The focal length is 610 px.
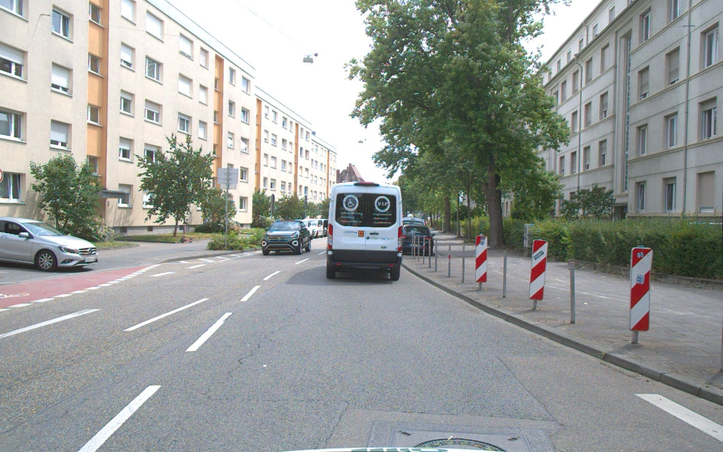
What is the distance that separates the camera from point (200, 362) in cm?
659

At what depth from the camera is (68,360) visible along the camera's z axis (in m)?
6.67

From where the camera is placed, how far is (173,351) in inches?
277

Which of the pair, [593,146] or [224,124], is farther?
[224,124]

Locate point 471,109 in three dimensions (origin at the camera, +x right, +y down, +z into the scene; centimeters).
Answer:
(523, -541, 3070)

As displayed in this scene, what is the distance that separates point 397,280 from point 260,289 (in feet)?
14.0

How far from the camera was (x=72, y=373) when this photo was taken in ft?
19.8

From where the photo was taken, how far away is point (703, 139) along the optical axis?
27241mm

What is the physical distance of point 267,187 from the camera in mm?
76342

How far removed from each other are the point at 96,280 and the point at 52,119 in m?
18.2

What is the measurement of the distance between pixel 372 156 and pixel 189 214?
117ft

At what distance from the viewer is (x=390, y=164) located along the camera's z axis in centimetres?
7572

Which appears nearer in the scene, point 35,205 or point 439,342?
point 439,342

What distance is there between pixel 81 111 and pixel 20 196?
634 cm

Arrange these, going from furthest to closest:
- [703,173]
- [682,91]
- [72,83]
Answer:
1. [72,83]
2. [682,91]
3. [703,173]

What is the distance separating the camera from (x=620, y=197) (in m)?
37.4

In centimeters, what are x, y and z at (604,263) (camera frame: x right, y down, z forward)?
(717, 118, 1836)

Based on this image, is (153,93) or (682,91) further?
(153,93)

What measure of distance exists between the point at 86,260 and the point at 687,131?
85.1 feet

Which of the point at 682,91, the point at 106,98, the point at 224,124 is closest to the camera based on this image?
the point at 682,91

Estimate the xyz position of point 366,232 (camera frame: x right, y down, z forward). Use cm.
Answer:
(-1, 26, 1541)

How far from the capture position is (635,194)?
34739 millimetres

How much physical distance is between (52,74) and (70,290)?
2118 cm
